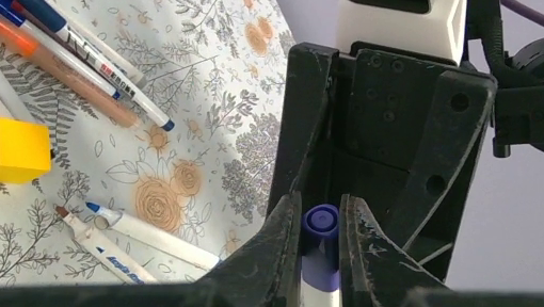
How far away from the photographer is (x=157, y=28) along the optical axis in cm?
40.8

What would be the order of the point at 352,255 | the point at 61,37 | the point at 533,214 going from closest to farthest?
the point at 352,255
the point at 61,37
the point at 533,214

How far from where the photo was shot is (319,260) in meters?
0.136

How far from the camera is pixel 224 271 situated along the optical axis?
86mm

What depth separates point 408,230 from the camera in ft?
0.562

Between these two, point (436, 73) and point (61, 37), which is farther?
point (61, 37)

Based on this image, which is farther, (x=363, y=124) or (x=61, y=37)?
(x=61, y=37)

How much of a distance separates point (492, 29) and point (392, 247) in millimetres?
192

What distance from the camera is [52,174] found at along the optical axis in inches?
11.14

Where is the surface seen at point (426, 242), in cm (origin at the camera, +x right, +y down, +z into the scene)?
(6.8, 3.9, 19.6)

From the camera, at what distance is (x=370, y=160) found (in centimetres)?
20.6

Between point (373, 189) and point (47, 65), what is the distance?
21.5cm

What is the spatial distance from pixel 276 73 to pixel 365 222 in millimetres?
467

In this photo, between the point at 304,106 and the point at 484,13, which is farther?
the point at 484,13

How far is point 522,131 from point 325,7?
454mm

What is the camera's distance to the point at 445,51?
187 millimetres

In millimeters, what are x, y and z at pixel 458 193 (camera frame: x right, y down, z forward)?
(79, 17, 186)

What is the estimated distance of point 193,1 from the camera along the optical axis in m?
0.468

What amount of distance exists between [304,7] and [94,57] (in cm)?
40.0

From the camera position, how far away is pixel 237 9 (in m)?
0.539

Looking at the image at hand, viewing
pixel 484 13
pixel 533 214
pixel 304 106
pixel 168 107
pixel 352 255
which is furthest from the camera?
pixel 533 214

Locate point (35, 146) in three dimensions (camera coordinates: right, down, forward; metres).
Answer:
(-0.120, -0.004, 0.253)
